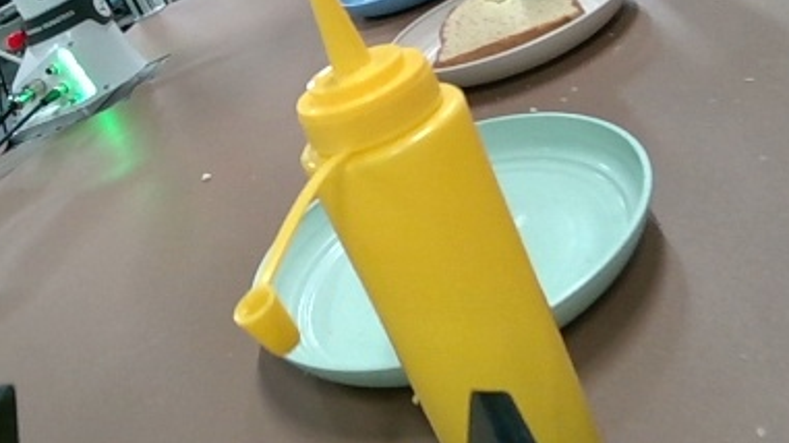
In comparison with the yellow squeeze bottle at (396, 160), is the mint-green plate at (576, 174) positioned left or right in the photo?
right
hey, quick one: if someone slid the yellow squeeze bottle at (396, 160) over to the mint-green plate at (576, 174), would it be getting closer to the camera or farther from it?
farther
